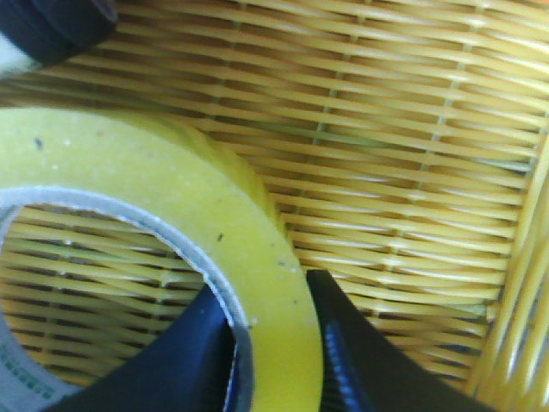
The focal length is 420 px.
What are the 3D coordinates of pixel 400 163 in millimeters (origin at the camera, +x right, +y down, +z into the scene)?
(37, -13, 127)

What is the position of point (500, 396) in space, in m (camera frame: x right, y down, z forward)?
(0.067, 0.056, 0.129)

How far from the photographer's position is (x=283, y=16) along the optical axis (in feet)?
0.387

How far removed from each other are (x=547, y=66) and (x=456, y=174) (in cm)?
3.8

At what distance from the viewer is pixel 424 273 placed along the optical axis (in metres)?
0.132

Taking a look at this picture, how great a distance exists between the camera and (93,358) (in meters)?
0.134

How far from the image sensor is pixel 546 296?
0.412ft

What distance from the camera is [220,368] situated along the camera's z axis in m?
0.069

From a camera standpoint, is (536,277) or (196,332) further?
(536,277)

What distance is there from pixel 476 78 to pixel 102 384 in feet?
0.389

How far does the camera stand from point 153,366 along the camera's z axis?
0.069m

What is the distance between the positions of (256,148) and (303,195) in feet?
0.065

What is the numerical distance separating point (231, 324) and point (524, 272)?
9.5cm

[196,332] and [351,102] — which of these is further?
[351,102]

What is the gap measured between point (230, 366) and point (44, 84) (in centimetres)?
9.8

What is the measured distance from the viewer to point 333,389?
0.061 metres

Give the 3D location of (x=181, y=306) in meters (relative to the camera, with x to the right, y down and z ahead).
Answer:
(-0.029, 0.031, 0.132)

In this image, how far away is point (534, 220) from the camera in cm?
12.7

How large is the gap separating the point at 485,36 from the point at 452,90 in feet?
0.055

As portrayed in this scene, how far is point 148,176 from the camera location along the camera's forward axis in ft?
0.237

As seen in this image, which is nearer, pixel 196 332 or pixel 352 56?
pixel 196 332
